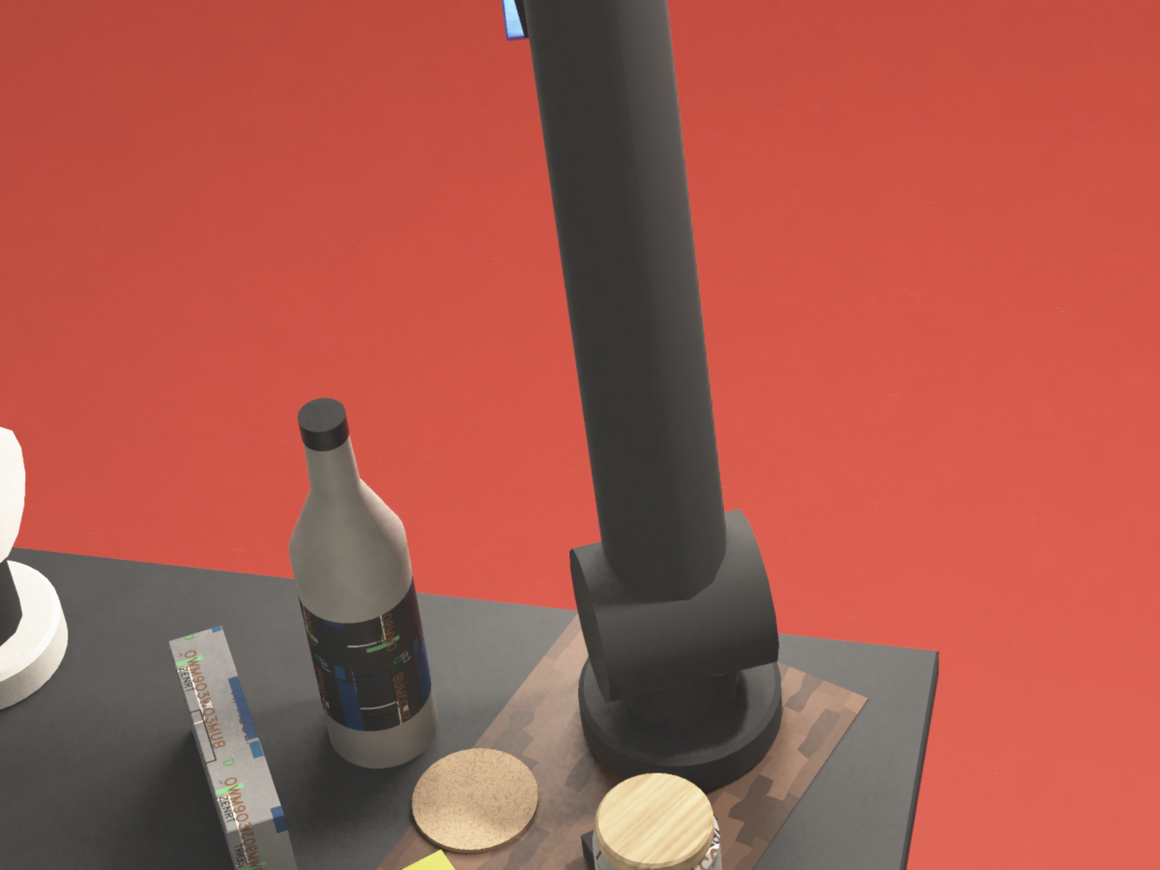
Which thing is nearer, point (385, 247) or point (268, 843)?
point (268, 843)

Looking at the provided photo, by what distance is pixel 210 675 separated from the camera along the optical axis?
185.7 centimetres

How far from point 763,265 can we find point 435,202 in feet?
1.360

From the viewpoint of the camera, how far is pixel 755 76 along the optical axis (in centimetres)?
350.0

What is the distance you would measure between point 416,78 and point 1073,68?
82.2 centimetres

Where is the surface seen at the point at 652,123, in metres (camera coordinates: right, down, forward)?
(0.042, -0.178, 1.604)

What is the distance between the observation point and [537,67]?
1601 millimetres

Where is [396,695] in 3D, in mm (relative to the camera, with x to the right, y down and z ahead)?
(-122, 173, 1865)

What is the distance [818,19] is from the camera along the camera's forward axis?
357.3 cm

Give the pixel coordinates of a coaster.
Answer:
[475,800]

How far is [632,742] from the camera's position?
73.38 inches

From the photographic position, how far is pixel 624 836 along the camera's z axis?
1.669 m

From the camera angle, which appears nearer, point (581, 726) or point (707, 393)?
point (707, 393)

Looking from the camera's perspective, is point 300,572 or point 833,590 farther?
point 833,590

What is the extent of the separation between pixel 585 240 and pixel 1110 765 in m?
1.247

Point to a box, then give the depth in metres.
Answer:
[231, 753], 1.809 metres

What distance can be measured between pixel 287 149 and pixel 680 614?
5.883ft

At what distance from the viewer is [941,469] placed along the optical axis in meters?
2.995

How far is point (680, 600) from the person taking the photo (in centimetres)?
179.1
